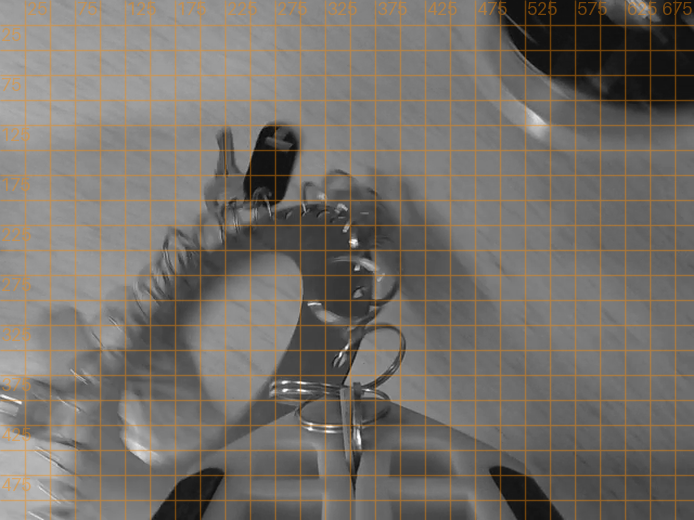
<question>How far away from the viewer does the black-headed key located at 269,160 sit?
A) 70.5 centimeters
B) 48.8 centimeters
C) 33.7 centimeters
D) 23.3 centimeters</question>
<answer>D) 23.3 centimeters</answer>
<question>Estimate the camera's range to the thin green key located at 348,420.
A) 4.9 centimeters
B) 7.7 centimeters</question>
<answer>B) 7.7 centimeters</answer>
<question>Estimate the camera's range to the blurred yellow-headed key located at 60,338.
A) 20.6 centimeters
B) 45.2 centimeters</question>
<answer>A) 20.6 centimeters</answer>
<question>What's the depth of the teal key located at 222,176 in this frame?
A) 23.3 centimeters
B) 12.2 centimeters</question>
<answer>A) 23.3 centimeters</answer>
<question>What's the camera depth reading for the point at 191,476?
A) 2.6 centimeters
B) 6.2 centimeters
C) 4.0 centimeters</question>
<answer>B) 6.2 centimeters</answer>
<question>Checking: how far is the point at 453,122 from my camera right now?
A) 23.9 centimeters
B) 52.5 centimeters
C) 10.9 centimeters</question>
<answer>A) 23.9 centimeters</answer>
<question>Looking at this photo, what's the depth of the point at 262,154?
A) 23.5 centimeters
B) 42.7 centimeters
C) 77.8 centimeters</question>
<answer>A) 23.5 centimeters</answer>
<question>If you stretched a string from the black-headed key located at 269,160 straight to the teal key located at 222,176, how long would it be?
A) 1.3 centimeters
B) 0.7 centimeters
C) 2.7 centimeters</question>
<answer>C) 2.7 centimeters</answer>
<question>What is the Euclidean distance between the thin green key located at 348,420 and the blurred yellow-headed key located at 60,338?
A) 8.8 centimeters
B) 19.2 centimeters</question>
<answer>B) 19.2 centimeters</answer>
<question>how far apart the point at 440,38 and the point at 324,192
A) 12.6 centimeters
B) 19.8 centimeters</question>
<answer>A) 12.6 centimeters</answer>
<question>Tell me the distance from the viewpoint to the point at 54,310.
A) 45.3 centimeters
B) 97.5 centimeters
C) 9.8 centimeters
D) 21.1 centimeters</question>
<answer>D) 21.1 centimeters</answer>
